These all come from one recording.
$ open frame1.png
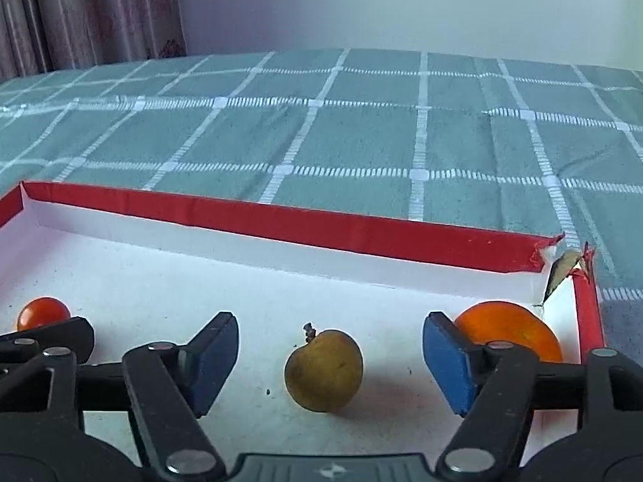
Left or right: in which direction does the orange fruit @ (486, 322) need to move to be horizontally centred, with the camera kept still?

left

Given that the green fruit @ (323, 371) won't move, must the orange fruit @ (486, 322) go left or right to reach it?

left

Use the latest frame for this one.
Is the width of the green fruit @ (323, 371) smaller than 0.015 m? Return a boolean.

False

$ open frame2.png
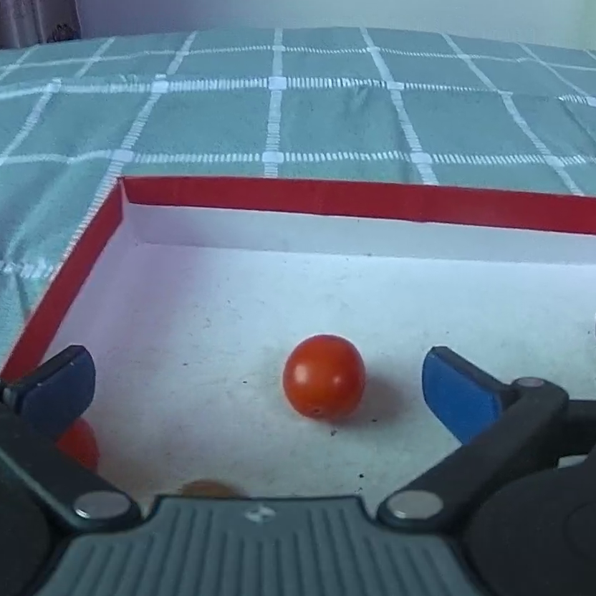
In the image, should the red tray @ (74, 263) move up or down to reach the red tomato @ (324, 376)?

down

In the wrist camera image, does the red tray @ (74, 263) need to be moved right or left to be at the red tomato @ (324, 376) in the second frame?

right

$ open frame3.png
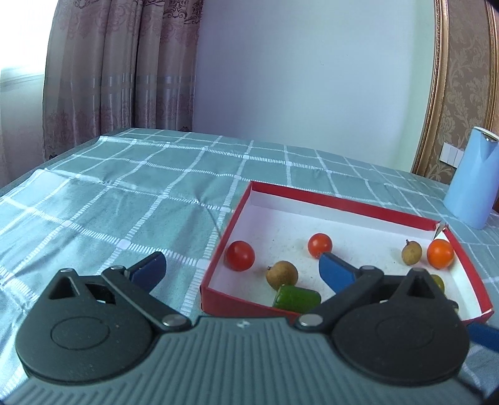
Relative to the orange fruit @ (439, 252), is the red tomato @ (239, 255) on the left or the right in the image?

left

